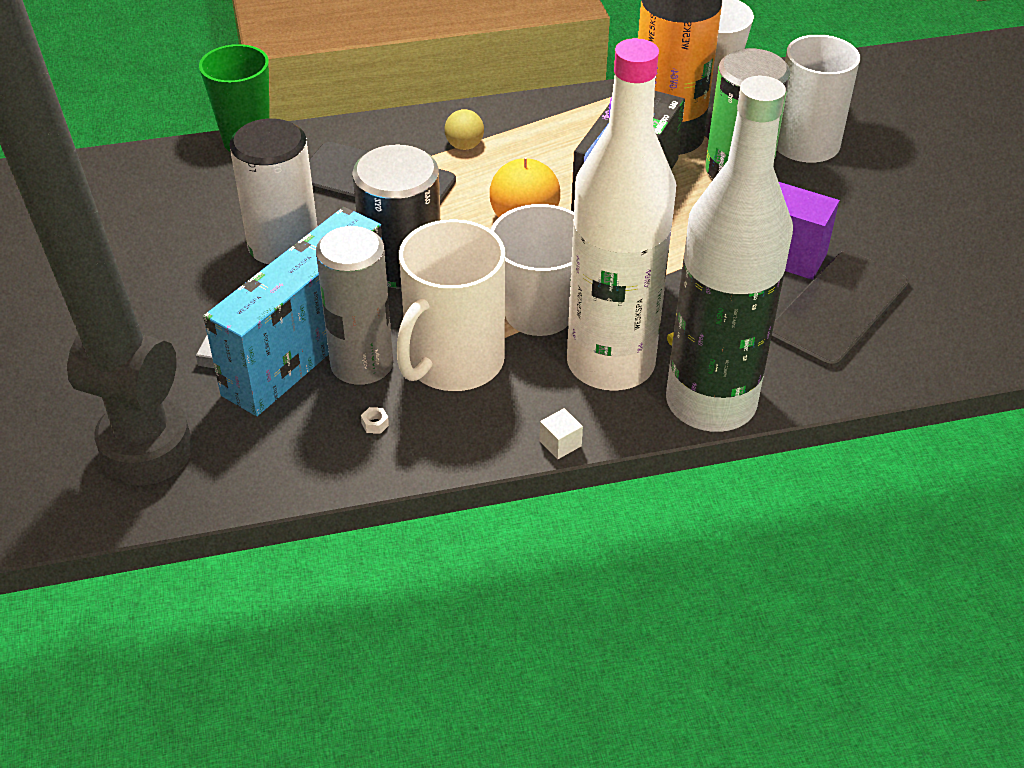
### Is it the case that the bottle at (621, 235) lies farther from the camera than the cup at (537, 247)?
No

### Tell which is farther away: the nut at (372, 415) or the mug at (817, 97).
The mug

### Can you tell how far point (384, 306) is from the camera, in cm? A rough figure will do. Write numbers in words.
One hundred six centimetres

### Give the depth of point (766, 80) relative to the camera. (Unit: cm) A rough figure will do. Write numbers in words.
Eighty-nine centimetres

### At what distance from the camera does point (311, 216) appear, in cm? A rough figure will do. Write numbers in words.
One hundred twenty centimetres

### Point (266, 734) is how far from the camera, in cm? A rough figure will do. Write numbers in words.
One hundred ninety-one centimetres

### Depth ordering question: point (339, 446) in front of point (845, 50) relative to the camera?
Yes

